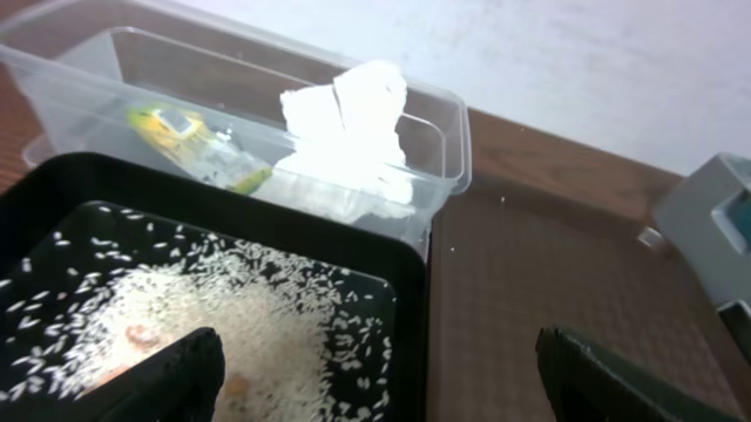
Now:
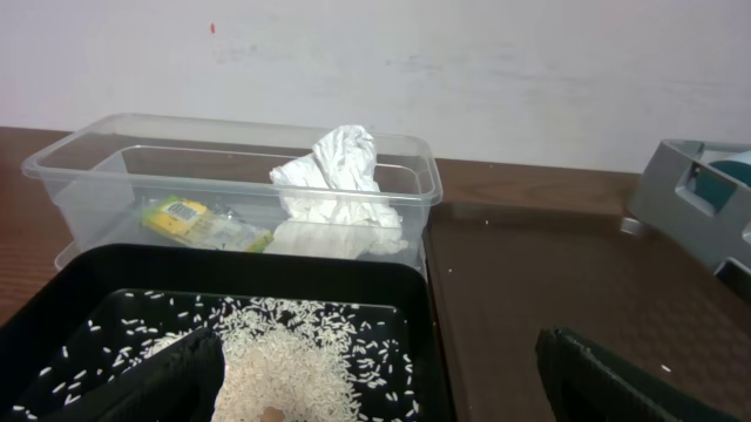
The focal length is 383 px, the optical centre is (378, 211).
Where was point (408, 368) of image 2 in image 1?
[387, 354]
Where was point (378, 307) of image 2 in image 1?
[369, 278]
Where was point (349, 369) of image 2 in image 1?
[325, 344]
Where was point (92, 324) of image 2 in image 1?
[59, 237]
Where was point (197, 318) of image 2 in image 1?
[175, 252]
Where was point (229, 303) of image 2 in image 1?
[212, 241]
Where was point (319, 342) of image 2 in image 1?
[300, 307]
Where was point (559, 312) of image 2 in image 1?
[552, 320]
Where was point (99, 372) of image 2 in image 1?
[61, 296]
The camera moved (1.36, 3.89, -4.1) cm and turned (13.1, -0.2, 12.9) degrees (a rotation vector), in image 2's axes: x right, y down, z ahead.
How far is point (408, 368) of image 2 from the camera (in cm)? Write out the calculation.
Match in image 1: (387, 354)
Lens distortion: small
Corrected for the turn = (387, 354) rotated by (-13.1, 0.2, -12.9) degrees = (436, 458)
Shift in y = 458 - 368 = 90 px
Pixels from centre = 458 - 211 = 247 px
Depth = (focal length * move down - pixels from centre * move ahead) / shift = (383 * 3.89 - 247 * (-4.1)) / 90 = (1489.87 - (-1012.7)) / 90 = 2502.57 / 90 = 27.8 cm
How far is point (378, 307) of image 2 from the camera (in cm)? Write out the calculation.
Match in image 1: (369, 278)
Lens distortion: small
Corrected for the turn = (369, 278) rotated by (-13.1, 0.2, -12.9) degrees = (396, 373)
Shift in y = 373 - 307 = 66 px
Pixels from centre = 373 - 211 = 162 px
Depth = (focal length * move down - pixels from centre * move ahead) / shift = (383 * 3.89 - 162 * (-4.1)) / 66 = (1489.87 - (-664.2)) / 66 = 2154.07 / 66 = 32.6 cm
